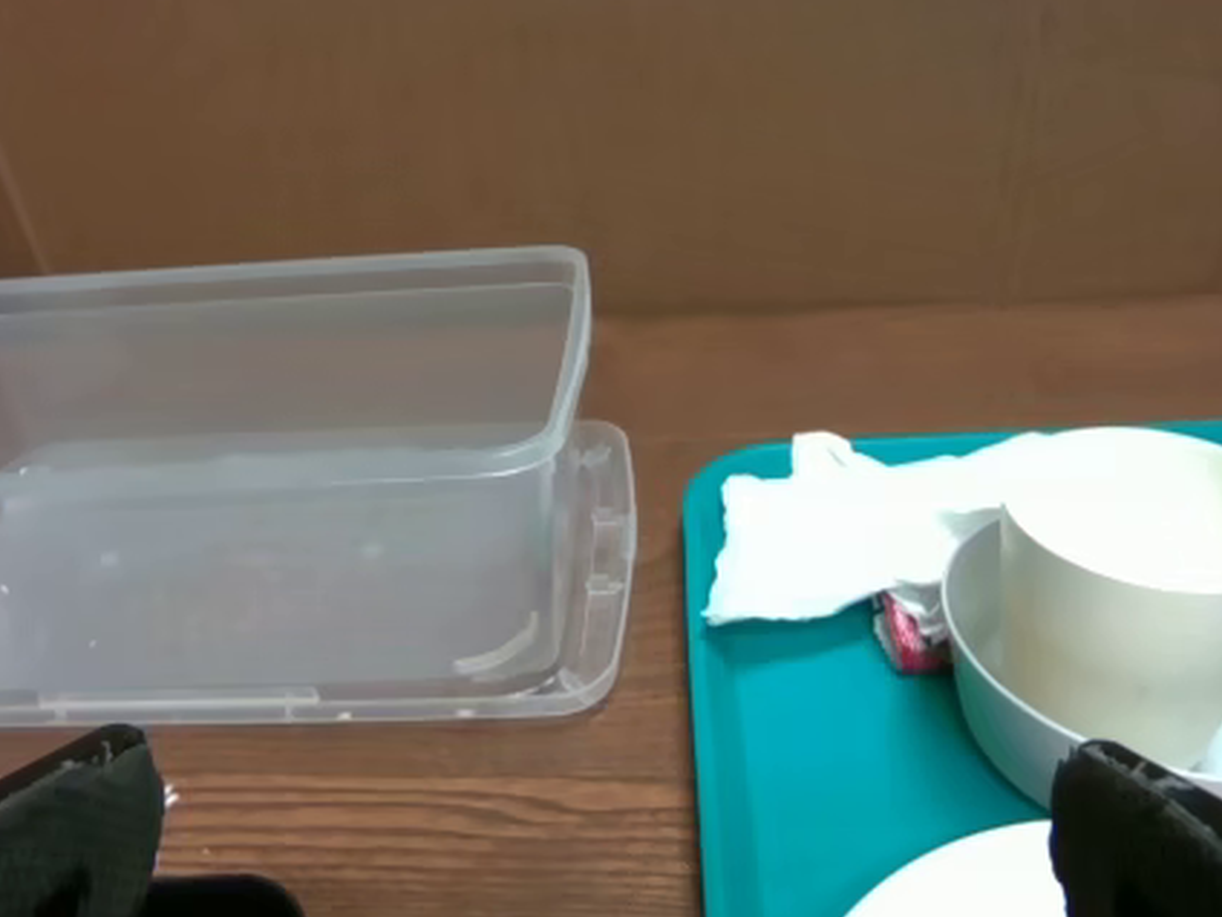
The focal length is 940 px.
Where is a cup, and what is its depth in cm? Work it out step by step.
Position in the image: (1162, 540)
Edge pixels: (1054, 717), (1209, 443)
Span in the image = √((1209 − 1054)² + (717 − 443)²) = 315 px
Physical span ≈ 8.9 cm
Distance from the camera = focal length × physical span ÷ span in the image = 940 × 8.9 ÷ 315 = 26.6 cm
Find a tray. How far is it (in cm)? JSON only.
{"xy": [848, 780], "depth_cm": 28.8}
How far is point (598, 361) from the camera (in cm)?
56.1
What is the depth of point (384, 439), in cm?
46.9
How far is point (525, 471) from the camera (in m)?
0.275
